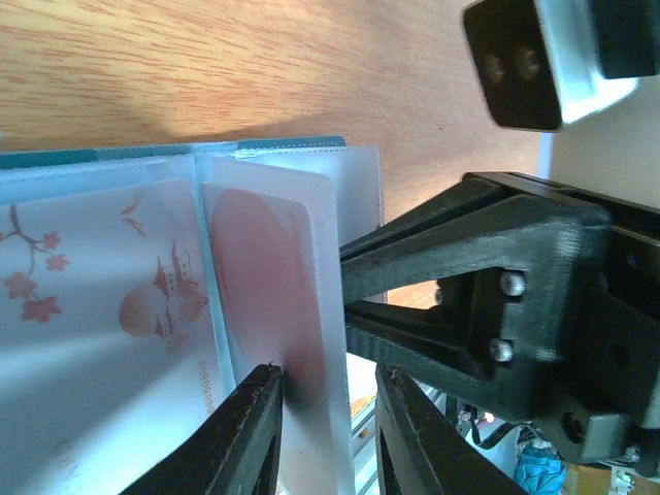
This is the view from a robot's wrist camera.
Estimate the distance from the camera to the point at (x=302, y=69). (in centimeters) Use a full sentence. From where the picture was taken, the point at (x=302, y=69) is about 14.9 cm away.
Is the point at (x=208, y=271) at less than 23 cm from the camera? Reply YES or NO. YES
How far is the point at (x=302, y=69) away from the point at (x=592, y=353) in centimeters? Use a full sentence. The distance from the point at (x=302, y=69) to the point at (x=592, y=353) is 13.0 cm.
